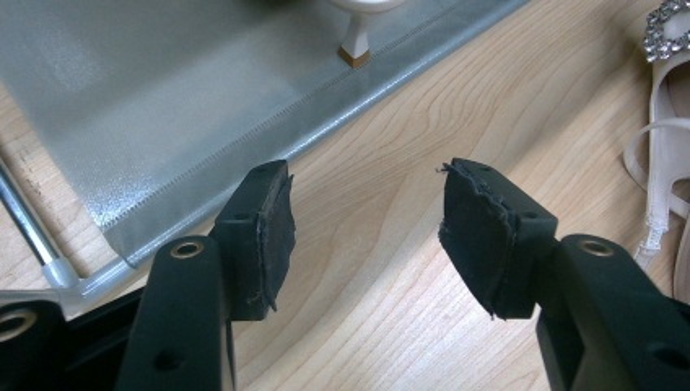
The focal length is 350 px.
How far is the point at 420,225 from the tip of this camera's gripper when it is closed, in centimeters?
11.4

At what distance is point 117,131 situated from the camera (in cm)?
20.2

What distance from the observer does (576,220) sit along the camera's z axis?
0.224 meters

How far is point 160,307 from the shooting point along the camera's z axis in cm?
6.1

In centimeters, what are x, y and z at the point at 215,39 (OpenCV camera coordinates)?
(-8.2, -9.9, 22.2)

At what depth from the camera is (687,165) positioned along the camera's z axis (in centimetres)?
22.9

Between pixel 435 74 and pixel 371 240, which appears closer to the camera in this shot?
pixel 371 240

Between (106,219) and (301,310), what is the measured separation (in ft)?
0.381

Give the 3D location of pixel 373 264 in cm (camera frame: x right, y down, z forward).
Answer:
(1.6, 4.0, 20.3)

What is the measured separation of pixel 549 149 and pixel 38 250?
0.988ft

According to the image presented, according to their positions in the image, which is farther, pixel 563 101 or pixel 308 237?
pixel 563 101

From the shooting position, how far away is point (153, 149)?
7.94 inches

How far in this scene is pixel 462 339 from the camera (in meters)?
0.199

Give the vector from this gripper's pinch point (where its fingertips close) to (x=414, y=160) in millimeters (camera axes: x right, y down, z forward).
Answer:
(38, -17, 113)

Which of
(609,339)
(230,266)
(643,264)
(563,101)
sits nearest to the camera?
(609,339)

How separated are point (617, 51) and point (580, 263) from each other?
0.903 feet

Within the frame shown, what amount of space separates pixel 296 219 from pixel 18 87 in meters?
0.176

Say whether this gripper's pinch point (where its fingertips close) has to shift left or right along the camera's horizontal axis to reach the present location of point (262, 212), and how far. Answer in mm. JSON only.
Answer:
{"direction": "left", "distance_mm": 24}

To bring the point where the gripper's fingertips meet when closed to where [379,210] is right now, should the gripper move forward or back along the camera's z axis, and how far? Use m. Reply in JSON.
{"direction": "forward", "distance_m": 0.103}

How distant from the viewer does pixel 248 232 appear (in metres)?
0.081

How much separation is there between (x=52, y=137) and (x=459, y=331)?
0.834 feet

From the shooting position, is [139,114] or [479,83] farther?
[479,83]

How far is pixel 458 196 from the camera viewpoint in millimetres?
104

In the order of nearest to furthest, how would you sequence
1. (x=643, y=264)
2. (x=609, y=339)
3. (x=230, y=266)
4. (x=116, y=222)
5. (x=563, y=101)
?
(x=609, y=339)
(x=230, y=266)
(x=116, y=222)
(x=643, y=264)
(x=563, y=101)

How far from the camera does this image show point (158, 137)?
20.4 centimetres

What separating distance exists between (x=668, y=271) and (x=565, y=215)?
0.242 feet

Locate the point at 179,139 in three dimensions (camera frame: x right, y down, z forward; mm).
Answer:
(-96, -33, 205)
